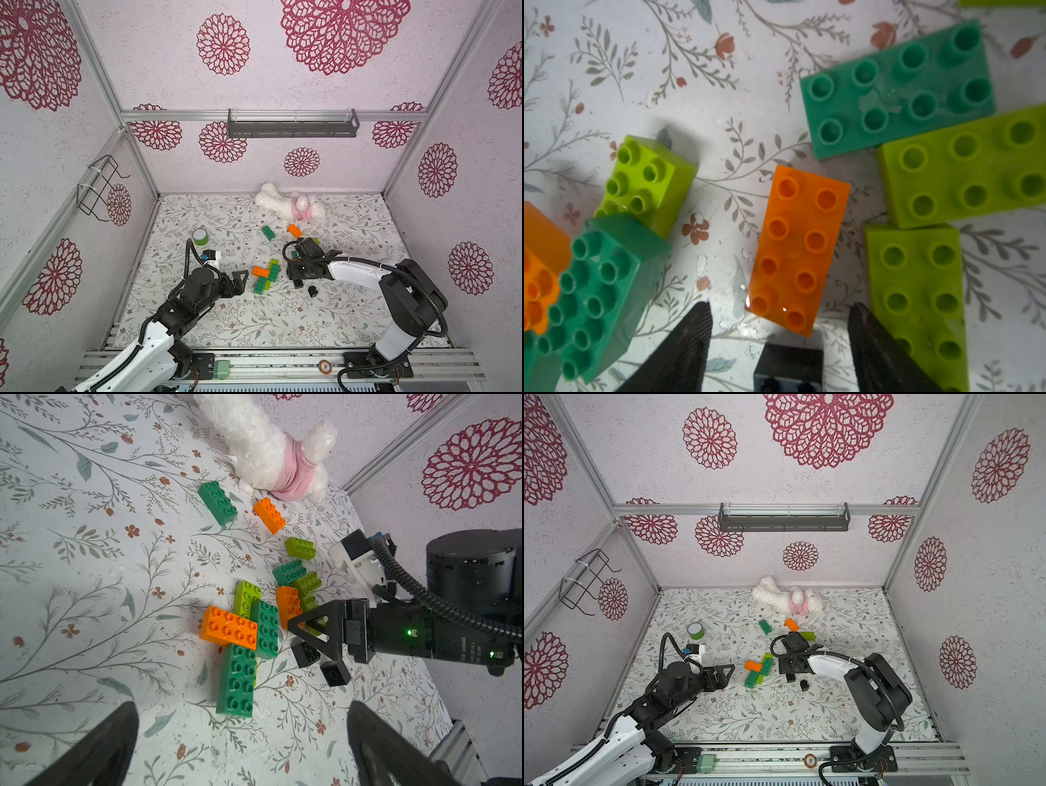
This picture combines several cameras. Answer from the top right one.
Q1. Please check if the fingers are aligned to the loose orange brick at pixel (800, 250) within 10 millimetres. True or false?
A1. false

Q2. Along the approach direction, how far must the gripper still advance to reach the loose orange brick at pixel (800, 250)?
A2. around 0.9 centimetres

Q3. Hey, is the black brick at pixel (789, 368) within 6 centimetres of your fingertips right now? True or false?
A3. true

